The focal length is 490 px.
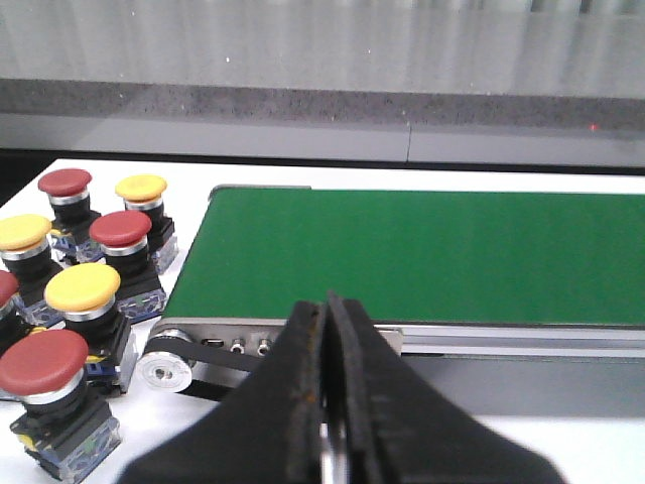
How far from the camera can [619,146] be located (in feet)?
1.85

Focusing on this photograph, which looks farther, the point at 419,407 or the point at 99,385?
the point at 99,385

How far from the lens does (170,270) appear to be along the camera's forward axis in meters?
0.41

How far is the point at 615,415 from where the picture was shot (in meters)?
0.30

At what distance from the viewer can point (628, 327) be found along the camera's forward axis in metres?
0.26

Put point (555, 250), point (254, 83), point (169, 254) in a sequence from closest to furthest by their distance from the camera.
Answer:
point (555, 250) → point (169, 254) → point (254, 83)

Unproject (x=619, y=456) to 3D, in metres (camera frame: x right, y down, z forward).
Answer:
(0.164, 0.131, 0.276)

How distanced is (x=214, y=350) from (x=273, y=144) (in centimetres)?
36.0

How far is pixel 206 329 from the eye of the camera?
0.847ft

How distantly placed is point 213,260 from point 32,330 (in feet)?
0.38

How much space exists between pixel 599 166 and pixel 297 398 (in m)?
0.61

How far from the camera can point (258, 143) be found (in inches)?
22.66

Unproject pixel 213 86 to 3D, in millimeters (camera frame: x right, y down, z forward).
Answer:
(-119, -143, 533)

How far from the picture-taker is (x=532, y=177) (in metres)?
0.57

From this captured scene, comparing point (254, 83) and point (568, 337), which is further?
point (254, 83)

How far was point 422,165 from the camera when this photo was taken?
1.920 feet

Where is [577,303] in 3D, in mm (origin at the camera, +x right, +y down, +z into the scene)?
(142, 47, 278)

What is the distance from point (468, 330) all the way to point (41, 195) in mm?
451

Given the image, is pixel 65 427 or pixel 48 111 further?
pixel 48 111

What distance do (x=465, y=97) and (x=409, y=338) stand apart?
342 mm

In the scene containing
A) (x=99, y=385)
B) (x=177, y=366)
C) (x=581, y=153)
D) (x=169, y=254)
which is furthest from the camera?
(x=581, y=153)

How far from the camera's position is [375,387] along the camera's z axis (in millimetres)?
77

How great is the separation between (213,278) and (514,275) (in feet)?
0.59
